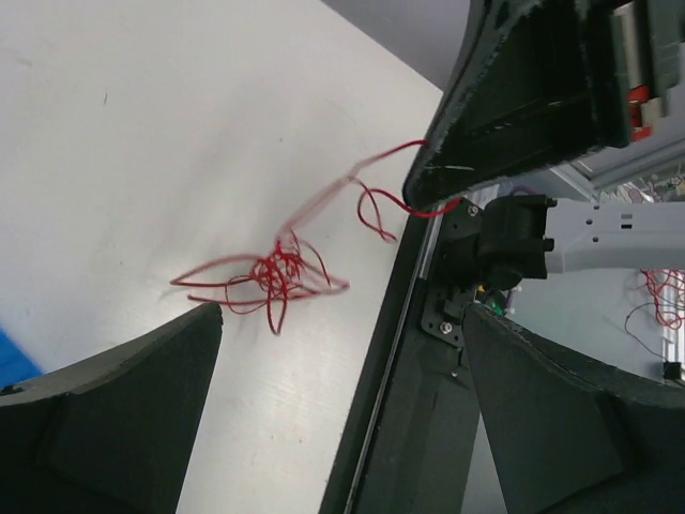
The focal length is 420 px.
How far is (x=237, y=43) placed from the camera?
1.550 feet

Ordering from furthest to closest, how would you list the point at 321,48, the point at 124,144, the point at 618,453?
1. the point at 321,48
2. the point at 124,144
3. the point at 618,453

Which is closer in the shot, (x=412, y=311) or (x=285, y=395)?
(x=285, y=395)

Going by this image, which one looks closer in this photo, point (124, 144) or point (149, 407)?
point (149, 407)

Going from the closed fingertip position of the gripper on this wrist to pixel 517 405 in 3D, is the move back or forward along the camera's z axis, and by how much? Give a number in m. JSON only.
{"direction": "back", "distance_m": 0.048}

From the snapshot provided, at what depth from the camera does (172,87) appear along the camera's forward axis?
426 mm

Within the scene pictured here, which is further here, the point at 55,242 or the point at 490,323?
the point at 55,242

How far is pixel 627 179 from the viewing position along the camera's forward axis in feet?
2.27

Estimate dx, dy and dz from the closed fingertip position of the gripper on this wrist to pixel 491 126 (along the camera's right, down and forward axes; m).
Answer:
(0.063, -0.075, 0.026)

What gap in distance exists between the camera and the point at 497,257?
1.378ft

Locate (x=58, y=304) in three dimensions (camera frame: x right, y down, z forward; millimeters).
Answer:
(-235, 34, 340)

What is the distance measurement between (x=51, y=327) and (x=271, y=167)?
0.827 ft

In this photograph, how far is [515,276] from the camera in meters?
0.42

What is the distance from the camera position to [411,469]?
44.7 cm

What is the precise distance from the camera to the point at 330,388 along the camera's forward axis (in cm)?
43.1

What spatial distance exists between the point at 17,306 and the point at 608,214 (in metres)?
0.51

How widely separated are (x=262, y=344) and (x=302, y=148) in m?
0.22

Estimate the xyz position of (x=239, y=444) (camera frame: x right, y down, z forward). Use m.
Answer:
(-0.096, 0.164, 0.379)

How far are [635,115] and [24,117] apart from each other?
44.4cm

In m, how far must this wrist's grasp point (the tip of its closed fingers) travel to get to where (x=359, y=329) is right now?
0.32

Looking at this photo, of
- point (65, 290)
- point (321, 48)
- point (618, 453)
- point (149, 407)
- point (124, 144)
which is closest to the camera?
point (618, 453)

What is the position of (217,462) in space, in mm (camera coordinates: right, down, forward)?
(-112, 175, 367)

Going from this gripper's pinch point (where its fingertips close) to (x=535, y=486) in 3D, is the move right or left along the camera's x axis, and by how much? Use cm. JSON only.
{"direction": "right", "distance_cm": 4.4}

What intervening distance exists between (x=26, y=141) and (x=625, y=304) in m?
0.83

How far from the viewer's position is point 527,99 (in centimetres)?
17.1

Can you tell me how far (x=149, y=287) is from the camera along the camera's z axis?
37.4cm

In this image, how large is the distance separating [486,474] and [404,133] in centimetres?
43.6
